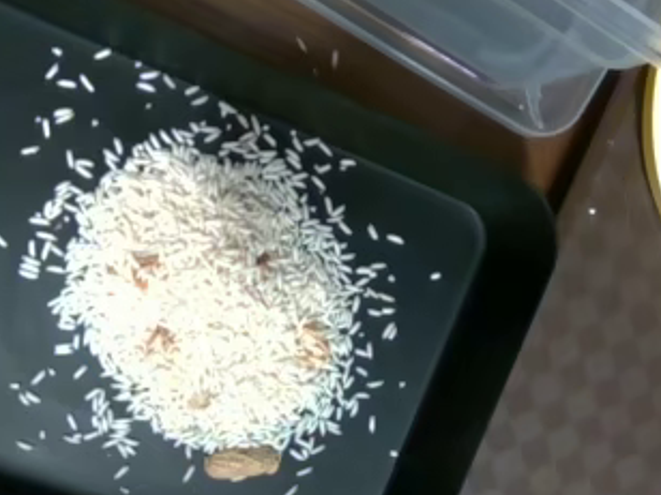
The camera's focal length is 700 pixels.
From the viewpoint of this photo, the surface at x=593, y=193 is 28 centimetres away.
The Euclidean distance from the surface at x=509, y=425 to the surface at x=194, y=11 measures 20 centimetres.
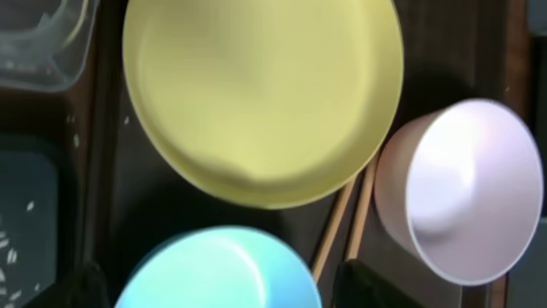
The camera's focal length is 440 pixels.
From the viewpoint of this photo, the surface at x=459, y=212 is 35 centimetres away.
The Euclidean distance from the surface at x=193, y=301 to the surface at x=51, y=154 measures 12 centimetres.
